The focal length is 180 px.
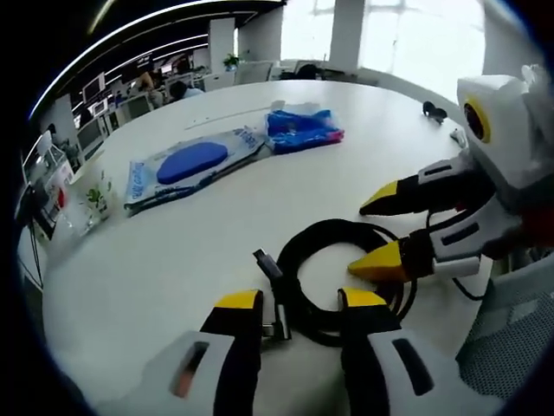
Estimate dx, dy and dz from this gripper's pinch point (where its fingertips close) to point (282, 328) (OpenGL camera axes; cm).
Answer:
(-0.4, -1.8, 2.9)

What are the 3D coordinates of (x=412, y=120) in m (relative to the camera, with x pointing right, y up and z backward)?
(0.438, 0.342, -0.509)

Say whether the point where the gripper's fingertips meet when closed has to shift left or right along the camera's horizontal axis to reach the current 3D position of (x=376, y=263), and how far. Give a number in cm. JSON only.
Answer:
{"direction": "right", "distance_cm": 6.1}

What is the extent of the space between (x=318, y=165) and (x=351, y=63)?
9.795 feet

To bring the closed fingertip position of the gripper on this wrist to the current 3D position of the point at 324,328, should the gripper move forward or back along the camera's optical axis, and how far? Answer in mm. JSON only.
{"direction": "back", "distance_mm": 18}

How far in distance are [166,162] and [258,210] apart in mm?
176

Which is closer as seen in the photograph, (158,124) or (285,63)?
(158,124)

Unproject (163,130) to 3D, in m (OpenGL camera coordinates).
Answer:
(-0.352, 0.225, -0.364)

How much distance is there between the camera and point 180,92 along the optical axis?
5.086ft

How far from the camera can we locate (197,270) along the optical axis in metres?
0.134

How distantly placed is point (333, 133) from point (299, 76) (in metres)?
2.495

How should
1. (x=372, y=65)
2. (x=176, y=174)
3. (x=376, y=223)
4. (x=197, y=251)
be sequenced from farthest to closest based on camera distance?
(x=372, y=65) > (x=176, y=174) > (x=376, y=223) > (x=197, y=251)

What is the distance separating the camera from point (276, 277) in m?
0.116

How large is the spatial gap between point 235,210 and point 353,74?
2.565 meters

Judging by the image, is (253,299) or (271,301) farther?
(271,301)

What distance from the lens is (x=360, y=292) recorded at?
0.325 ft

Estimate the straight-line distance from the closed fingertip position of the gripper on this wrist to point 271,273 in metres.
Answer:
0.018

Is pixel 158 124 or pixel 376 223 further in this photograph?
pixel 158 124

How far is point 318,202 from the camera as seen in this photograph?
7.59 inches

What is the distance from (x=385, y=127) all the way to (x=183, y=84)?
2408mm

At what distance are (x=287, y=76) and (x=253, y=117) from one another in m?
2.500

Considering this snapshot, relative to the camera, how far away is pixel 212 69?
3440mm

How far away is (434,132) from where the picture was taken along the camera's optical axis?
18.48 inches

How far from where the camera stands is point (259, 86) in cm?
71.1

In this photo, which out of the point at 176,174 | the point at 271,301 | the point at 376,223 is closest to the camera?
the point at 271,301

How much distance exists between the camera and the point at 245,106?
0.448 meters

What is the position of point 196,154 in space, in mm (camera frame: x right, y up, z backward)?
(-141, 86, -231)
